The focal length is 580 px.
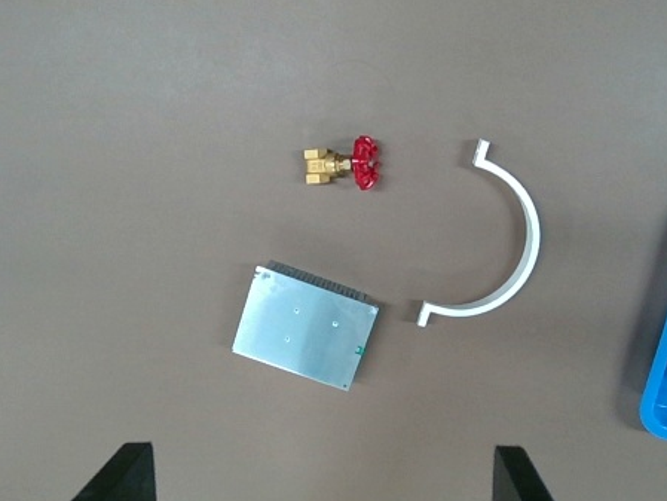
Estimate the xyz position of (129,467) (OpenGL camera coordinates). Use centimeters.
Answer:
(-4.8, -5.1, -13.7)

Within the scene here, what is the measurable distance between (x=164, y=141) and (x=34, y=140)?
0.459ft

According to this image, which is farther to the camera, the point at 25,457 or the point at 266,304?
the point at 25,457

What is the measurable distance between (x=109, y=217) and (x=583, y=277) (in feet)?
1.666

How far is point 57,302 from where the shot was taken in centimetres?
65.6

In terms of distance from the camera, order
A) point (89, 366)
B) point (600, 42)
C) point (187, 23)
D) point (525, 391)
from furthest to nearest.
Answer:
point (89, 366), point (525, 391), point (187, 23), point (600, 42)

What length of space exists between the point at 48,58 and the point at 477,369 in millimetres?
556

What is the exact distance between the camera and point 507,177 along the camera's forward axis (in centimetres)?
55.2

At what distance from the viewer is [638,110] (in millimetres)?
551

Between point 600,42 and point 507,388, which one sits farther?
point 507,388

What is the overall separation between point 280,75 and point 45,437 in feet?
1.656

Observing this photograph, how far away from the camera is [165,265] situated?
0.634m

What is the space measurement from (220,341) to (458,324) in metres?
0.262

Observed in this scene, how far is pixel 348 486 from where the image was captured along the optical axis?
0.667 metres

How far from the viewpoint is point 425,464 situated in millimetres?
651

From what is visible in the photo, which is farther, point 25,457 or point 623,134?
point 25,457

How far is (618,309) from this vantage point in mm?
593

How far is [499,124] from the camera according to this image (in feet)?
1.862

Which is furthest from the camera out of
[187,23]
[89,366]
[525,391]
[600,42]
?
[89,366]

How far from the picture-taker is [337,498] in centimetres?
67.1

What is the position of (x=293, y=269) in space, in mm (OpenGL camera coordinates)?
(-42, -21, -619)

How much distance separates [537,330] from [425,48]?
0.315 m

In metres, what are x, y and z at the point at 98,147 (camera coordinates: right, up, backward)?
(-0.246, 0.107, -0.615)
